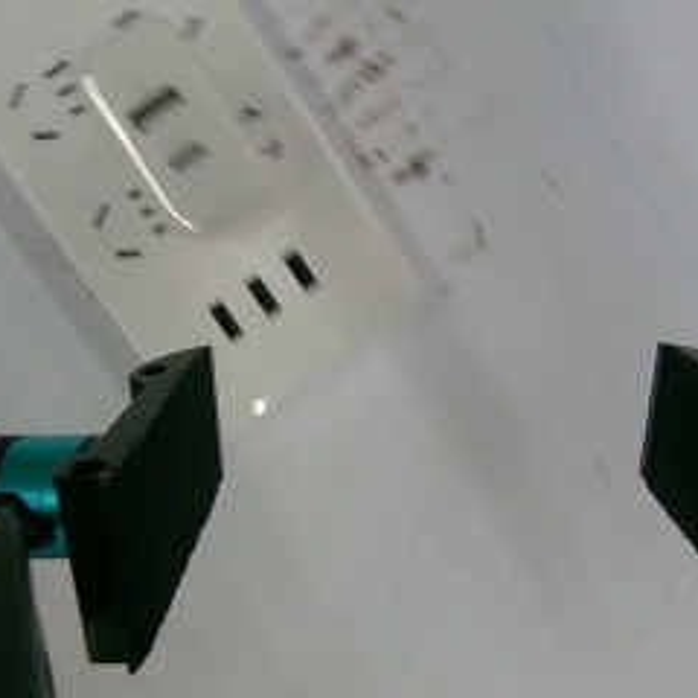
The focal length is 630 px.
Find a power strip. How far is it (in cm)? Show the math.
Location: (138, 114)
Edges: (48, 229), (277, 64)
Apparent size = sqrt((277 - 48)^2 + (229 - 64)^2) = 282 px
Real size: about 8.4 cm
Distance from the camera = focal length * real size / apparent size = 630 * 8.4 / 282 = 18.8 cm
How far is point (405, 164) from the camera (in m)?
0.217
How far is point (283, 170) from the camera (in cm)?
18.8
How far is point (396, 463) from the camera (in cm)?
23.3
